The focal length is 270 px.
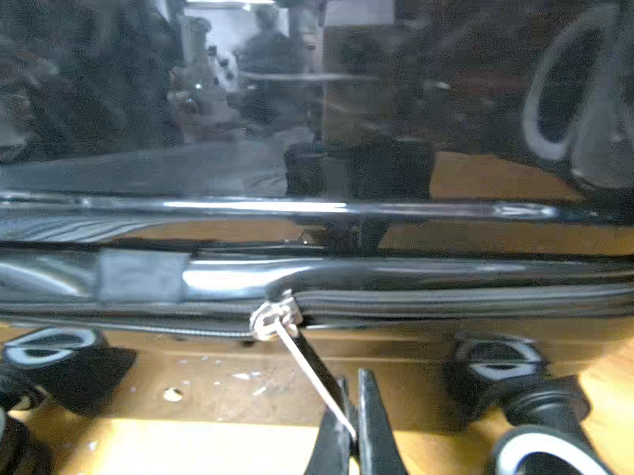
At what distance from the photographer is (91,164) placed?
0.088m

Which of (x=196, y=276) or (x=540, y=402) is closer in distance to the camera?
(x=196, y=276)

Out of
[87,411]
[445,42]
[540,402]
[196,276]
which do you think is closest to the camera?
[445,42]

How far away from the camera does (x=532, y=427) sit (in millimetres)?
109

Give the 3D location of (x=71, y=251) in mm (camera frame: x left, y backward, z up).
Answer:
(82, -98, -4)

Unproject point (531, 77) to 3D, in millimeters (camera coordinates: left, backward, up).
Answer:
(-53, -61, 37)

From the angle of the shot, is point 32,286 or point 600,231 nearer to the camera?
point 600,231

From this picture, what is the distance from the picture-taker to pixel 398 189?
0.250 ft

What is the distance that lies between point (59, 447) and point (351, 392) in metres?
0.206

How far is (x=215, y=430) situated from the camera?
6.87 inches

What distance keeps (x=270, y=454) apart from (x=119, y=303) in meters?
0.124

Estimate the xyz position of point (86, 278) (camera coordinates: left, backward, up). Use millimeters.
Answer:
(77, -98, -13)

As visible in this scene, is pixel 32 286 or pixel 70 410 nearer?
pixel 32 286

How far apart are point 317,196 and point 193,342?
0.084 meters

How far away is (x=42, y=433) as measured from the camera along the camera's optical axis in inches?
7.31

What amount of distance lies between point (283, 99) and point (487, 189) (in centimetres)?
6.1

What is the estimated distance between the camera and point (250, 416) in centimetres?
16.7

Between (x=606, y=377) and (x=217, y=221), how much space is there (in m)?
0.272

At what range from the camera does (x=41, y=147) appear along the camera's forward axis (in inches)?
3.43

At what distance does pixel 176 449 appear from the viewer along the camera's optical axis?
0.170 m

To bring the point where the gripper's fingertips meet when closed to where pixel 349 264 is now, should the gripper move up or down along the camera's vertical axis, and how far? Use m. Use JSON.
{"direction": "up", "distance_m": 0.042}

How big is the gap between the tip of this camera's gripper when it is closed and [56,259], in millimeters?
106

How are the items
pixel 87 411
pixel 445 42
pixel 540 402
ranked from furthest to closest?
pixel 87 411 → pixel 540 402 → pixel 445 42

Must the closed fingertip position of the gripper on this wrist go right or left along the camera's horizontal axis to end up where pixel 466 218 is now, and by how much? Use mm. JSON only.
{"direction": "right", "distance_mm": 35}

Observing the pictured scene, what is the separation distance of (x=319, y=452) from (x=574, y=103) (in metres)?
0.103

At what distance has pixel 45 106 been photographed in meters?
0.082

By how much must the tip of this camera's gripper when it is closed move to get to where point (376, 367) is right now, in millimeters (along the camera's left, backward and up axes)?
(-17, -22, -4)
